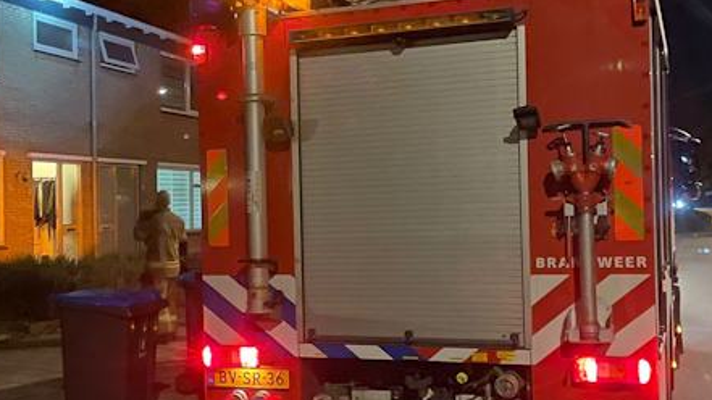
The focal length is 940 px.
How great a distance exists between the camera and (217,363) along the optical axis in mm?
5445

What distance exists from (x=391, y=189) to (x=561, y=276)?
3.30 ft

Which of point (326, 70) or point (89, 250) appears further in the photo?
point (89, 250)

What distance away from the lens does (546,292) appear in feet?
16.1

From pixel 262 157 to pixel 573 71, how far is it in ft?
5.66

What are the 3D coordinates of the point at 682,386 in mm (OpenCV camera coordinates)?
(3294, 1895, 9786)

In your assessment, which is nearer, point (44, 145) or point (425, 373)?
point (425, 373)

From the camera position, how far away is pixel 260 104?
524 centimetres

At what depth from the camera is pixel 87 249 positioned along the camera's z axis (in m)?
18.1

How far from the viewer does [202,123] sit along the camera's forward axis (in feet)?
18.1

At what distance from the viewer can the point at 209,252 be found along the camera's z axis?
549 centimetres

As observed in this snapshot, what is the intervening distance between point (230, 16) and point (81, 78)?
13527 millimetres

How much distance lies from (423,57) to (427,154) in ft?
1.72

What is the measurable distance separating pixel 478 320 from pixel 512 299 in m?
0.21

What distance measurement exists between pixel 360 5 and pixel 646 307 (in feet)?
7.34

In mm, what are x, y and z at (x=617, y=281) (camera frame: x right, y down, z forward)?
(1296, 407, 4788)

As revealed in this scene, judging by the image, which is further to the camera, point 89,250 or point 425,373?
point 89,250

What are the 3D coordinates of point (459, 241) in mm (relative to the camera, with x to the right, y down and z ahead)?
(545, 220, 5049)

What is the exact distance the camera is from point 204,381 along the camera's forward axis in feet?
18.2

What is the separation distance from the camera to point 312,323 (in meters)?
5.31

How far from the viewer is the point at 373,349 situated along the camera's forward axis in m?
5.15
